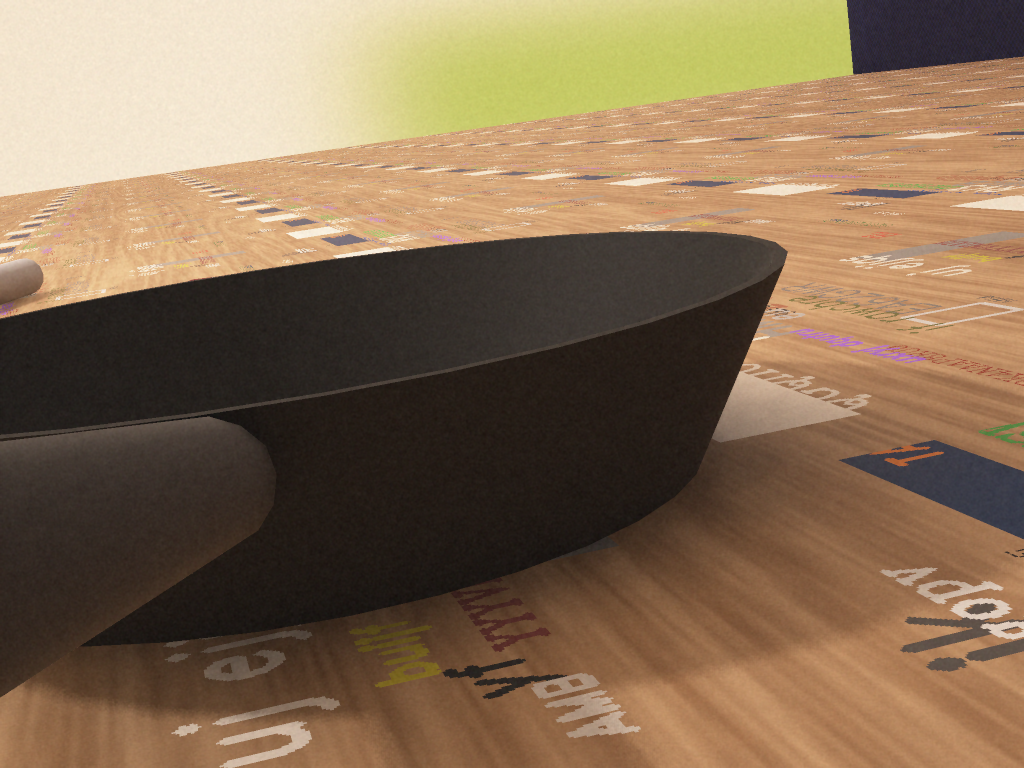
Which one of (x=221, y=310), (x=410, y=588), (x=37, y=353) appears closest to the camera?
(x=410, y=588)

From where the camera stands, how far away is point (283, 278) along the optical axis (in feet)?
1.517

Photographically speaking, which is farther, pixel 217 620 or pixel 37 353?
pixel 37 353

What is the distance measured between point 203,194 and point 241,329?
6.751 feet

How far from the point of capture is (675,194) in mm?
1104

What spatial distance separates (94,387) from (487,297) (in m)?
0.119

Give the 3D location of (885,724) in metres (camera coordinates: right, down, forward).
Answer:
(0.049, 0.045, 0.195)

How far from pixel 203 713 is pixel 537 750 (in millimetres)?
59

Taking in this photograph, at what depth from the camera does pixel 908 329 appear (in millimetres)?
460

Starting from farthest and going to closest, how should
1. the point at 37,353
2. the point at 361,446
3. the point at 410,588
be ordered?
the point at 37,353 > the point at 410,588 > the point at 361,446

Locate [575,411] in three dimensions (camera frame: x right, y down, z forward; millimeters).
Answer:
(11, 5, 262)

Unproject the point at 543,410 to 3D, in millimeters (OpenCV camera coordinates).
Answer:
(5, 5, 256)

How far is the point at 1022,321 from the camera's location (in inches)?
17.63

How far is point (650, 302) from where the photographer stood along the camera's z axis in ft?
1.323

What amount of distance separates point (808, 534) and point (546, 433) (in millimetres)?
56

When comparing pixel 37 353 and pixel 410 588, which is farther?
pixel 37 353

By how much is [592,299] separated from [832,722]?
0.238m

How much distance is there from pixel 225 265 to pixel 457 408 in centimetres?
81.3

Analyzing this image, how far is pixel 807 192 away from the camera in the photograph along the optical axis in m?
0.971

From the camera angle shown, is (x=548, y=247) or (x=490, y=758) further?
(x=548, y=247)

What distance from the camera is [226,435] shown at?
21.7 centimetres

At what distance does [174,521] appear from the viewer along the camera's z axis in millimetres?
161

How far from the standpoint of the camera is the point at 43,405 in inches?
16.46
